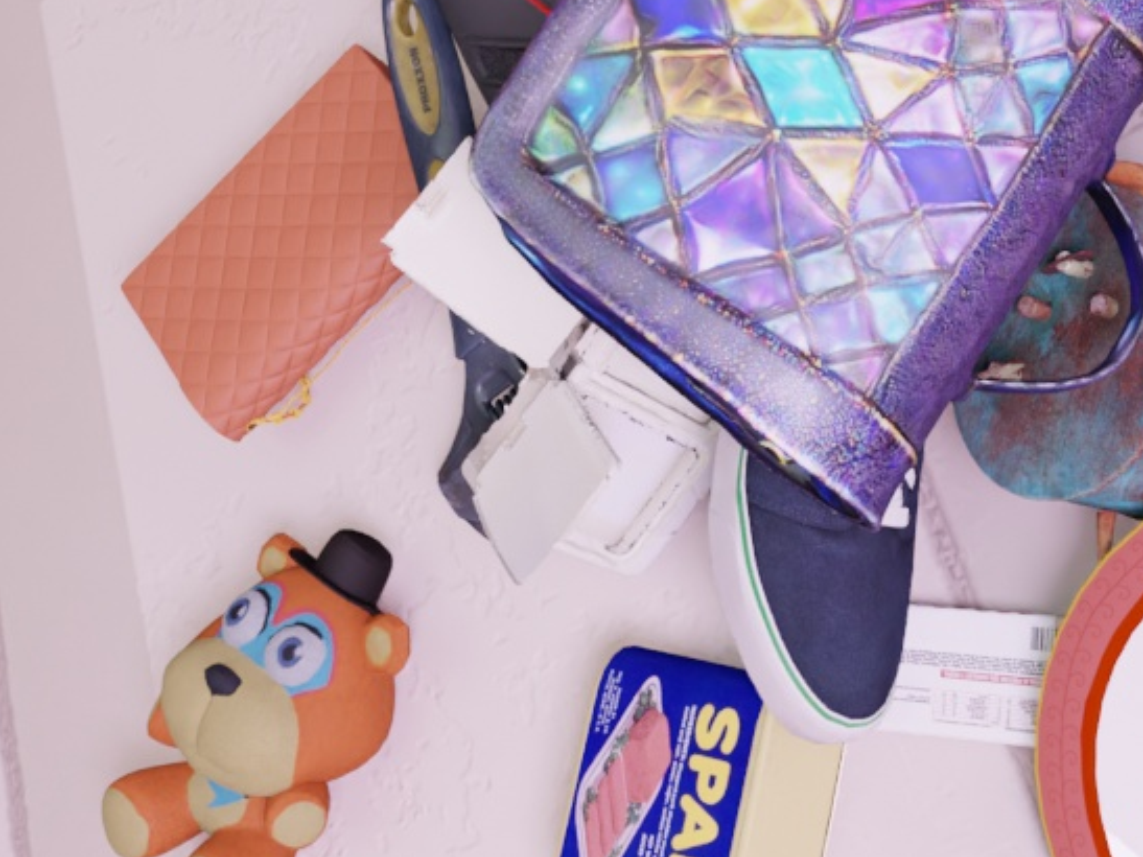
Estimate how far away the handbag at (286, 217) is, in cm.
94.3
